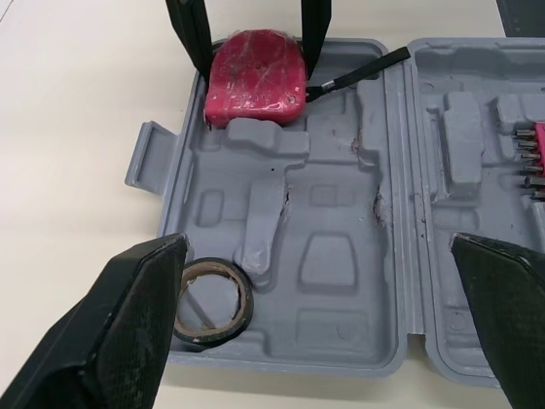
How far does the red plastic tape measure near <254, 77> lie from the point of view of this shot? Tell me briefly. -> The red plastic tape measure near <254, 77> sits about 23.2 centimetres away.
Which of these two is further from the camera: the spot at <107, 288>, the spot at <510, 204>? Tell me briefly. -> My answer is the spot at <510, 204>.
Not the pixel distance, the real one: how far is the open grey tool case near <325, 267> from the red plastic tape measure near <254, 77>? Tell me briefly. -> That's roughly 12.1 centimetres.
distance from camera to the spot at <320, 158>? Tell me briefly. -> Somewhere near 22.2 centimetres.
